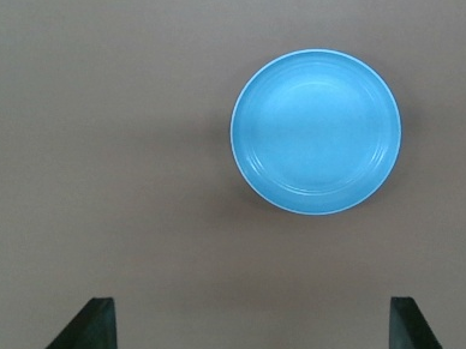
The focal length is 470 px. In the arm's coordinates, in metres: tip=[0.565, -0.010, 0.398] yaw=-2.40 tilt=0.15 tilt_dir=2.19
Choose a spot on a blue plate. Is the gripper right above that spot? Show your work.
Blue plate: pixel (315, 131)
Going straight down, the gripper lands at: (280, 104)
Gap right in the image ≈ 0.040 m
Gap up in the image ≈ -0.033 m
Image right, in the arm's axes = (cos(yaw), sin(yaw)) = (cos(-2.40), sin(-2.40)) = (-0.737, -0.675)
Image up, in the arm's axes = (-sin(yaw), cos(yaw)) = (0.675, -0.737)
Move = gap right · image right + gap up · image up = 0.040 · (-0.737, -0.675) + (-0.033) · (0.675, -0.737) = (-0.052, -0.003) m
Target = tip + move = (0.565, -0.010) + (-0.052, -0.003) = (0.513, -0.013) m
Length of the move = √((-0.052)² + (-0.003)²) = 0.052 m
Lined up (within 0.02 m)? 0.052 ≥ 0.02, so no
